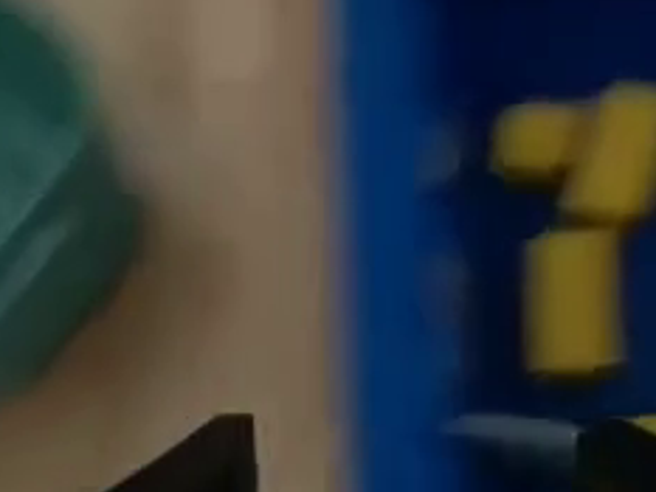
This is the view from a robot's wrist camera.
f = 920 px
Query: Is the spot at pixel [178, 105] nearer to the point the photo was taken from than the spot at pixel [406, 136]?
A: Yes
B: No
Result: B
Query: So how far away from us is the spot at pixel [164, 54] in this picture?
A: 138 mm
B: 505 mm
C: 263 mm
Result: B
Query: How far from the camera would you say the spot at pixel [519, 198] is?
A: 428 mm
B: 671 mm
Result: A
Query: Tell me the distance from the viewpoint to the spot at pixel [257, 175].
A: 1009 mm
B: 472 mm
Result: B
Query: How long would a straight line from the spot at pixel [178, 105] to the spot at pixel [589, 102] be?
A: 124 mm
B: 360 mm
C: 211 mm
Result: C
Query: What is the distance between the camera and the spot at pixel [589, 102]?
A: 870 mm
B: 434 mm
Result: B
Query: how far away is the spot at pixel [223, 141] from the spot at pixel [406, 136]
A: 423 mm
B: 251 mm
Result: B
